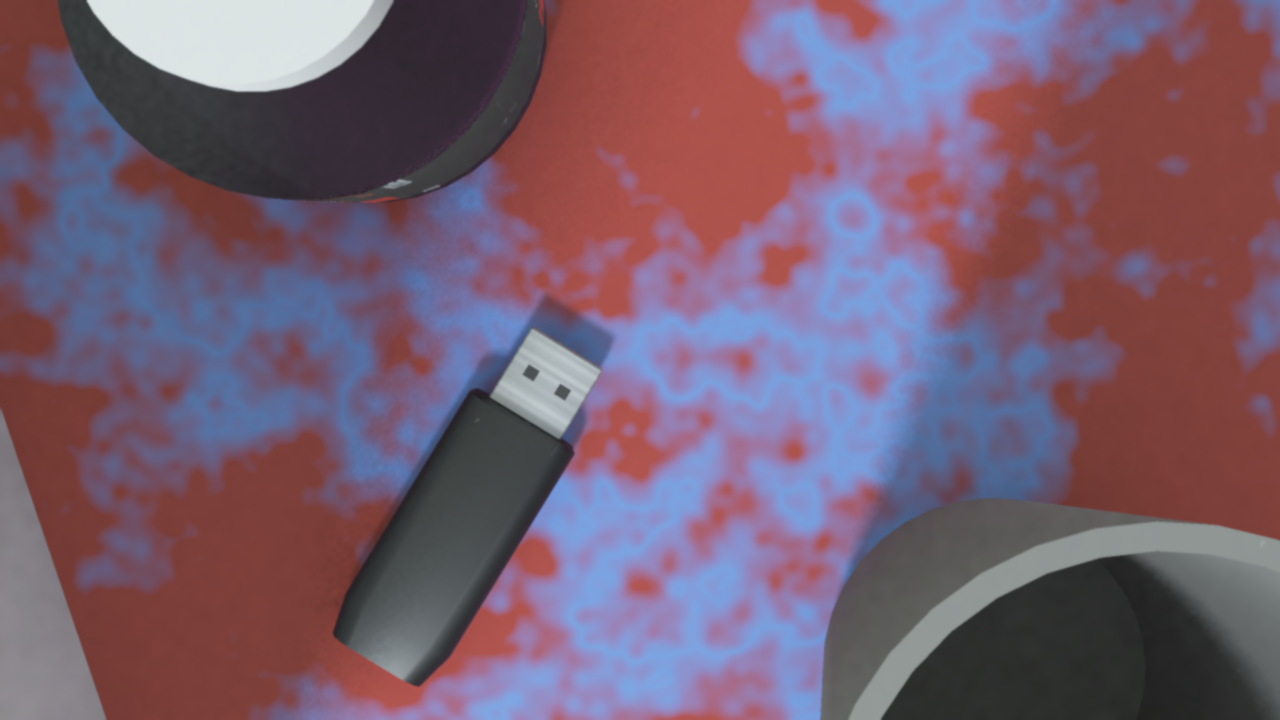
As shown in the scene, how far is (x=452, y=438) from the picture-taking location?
1.149ft

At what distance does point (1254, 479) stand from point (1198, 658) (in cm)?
3.9

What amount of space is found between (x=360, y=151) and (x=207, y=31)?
37 millimetres

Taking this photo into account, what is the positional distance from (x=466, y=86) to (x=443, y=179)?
0.070m

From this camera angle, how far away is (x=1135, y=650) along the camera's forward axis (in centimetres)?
35.8

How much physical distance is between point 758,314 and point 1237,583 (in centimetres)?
9.6

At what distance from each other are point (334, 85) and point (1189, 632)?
0.498 ft

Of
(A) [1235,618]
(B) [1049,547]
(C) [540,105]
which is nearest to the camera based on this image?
(B) [1049,547]

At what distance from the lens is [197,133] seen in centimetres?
25.3

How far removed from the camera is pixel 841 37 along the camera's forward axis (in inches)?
14.02

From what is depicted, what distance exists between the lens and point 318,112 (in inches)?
9.71

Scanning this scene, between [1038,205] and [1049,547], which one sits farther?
[1038,205]

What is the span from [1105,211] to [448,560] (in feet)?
0.355

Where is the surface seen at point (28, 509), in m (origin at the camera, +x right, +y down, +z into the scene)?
(-0.089, 0.022, 0.355)

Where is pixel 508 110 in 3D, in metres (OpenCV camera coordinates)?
(-0.017, -0.032, 0.315)

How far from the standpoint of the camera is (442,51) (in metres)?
0.252

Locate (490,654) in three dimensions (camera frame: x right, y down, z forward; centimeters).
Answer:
(-2.2, 4.3, 36.1)

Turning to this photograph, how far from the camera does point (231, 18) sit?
0.222 metres

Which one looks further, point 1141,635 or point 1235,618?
point 1141,635

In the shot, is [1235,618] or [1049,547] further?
[1235,618]

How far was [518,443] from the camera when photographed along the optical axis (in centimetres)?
35.0

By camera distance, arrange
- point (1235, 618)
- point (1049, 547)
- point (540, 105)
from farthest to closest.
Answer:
point (540, 105)
point (1235, 618)
point (1049, 547)

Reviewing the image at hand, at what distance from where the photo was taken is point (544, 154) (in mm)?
357
